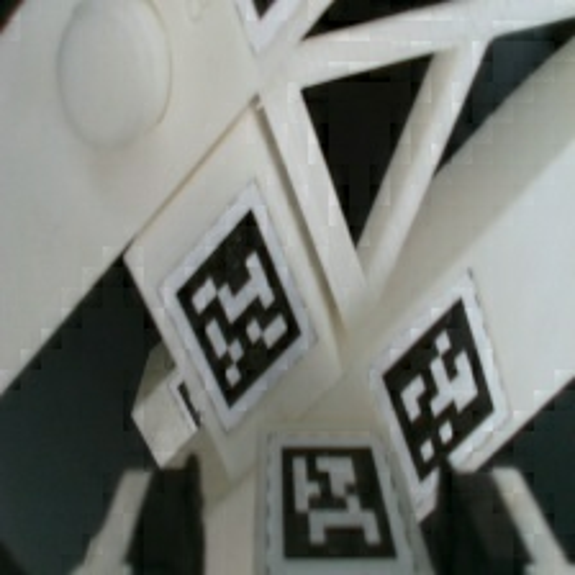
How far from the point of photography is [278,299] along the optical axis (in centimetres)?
9.1

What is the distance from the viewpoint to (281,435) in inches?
3.61

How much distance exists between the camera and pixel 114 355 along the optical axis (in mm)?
199

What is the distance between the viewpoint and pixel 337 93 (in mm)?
154

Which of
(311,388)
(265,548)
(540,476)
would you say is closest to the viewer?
(265,548)

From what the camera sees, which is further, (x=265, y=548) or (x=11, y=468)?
(x=11, y=468)

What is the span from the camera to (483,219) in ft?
0.30

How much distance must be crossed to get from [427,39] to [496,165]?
0.03 meters

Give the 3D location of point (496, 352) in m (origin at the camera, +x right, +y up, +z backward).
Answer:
(0.048, -0.009, -0.095)

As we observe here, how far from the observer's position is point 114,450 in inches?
8.22

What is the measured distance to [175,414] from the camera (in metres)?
0.18

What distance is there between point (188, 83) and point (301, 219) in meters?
0.03

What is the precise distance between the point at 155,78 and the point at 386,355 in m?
0.06

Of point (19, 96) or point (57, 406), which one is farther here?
point (57, 406)

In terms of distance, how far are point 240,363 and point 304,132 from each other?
0.03 metres

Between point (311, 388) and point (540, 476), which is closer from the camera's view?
point (311, 388)

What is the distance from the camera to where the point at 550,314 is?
9.4 centimetres

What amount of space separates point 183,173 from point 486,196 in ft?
0.22

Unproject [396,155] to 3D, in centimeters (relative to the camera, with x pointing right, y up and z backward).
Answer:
(2.5, 1.7, -9.8)

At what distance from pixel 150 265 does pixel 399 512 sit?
0.191ft

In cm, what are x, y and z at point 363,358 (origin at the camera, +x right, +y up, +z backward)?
(1.7, -1.0, -9.4)

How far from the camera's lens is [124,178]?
0.08m

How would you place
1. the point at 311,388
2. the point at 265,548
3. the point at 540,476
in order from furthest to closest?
the point at 540,476, the point at 311,388, the point at 265,548
